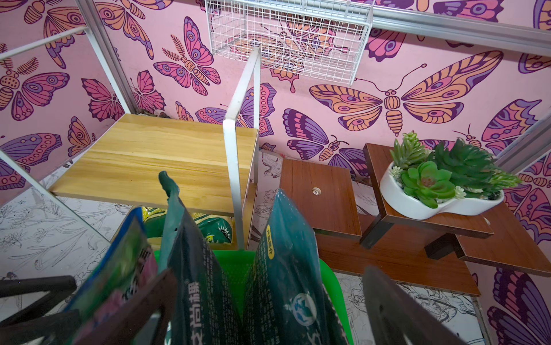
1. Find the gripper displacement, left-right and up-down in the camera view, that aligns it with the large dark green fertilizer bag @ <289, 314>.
right by 14 millimetres; down by 68 millimetres
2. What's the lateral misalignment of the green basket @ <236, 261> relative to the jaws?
left by 66 millimetres
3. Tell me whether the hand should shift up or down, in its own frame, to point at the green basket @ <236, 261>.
down
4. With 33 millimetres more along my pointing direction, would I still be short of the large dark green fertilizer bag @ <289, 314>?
no
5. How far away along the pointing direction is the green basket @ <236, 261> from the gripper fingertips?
about 188 millimetres
